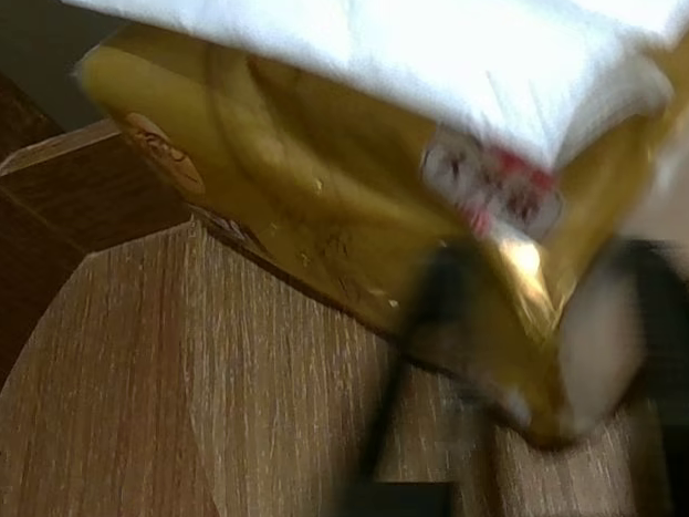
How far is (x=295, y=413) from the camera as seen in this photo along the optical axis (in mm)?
177

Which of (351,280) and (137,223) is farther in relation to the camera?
(137,223)

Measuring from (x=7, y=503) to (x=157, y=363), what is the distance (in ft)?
0.28

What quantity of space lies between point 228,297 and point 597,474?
0.364 feet

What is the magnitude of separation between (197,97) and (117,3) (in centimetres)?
2.6

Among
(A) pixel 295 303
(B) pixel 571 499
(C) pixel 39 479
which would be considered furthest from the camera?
(C) pixel 39 479

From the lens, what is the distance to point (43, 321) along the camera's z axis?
392mm

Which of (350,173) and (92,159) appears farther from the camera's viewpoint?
(92,159)

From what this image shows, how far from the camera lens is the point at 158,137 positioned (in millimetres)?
188

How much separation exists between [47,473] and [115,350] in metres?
0.06

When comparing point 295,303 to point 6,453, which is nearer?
point 295,303

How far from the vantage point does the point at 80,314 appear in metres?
0.38

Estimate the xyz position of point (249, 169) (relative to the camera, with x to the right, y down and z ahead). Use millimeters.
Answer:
(-20, -19, 168)

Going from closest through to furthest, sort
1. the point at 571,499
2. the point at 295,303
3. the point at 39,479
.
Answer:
the point at 571,499
the point at 295,303
the point at 39,479

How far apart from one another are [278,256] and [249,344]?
0.03 metres

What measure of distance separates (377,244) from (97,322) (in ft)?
0.86

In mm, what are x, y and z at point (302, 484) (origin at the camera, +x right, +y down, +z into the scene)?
(-9, 52, 166)

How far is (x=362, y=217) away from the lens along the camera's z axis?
0.15 meters

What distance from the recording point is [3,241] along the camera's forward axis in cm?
36.9

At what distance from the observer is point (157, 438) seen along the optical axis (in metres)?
0.32

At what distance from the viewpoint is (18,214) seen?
1.218 ft

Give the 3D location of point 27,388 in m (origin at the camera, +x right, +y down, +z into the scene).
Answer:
(-0.149, 0.063, 0.371)

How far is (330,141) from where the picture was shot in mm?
147
